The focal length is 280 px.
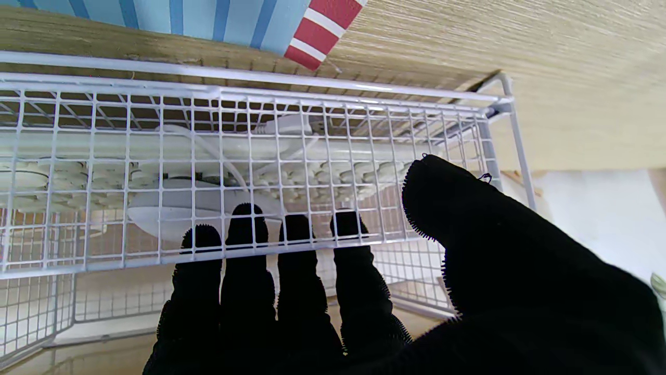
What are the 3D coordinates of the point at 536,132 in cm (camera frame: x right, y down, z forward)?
(25.0, -6.6, 33.0)

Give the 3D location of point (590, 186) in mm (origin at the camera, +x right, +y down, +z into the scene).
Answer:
(573, -6, 603)

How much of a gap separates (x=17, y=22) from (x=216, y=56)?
0.08 meters

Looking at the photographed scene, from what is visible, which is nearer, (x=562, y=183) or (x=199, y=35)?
(x=199, y=35)

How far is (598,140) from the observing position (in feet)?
1.28

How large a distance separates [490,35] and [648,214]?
2.551 ft

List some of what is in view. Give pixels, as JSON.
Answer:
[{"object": "white wire basket", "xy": [322, 130]}]

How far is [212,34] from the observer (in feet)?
0.43

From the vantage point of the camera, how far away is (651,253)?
0.58 m

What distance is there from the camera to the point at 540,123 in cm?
30.4

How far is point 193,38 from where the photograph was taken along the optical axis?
132 mm

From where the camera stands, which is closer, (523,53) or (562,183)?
(523,53)

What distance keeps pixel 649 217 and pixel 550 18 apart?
763 mm

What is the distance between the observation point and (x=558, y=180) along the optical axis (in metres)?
0.59

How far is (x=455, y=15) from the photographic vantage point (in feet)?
0.45

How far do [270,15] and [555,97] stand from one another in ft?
0.82

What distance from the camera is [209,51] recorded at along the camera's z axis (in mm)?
142

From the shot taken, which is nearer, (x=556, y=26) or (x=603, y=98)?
(x=556, y=26)
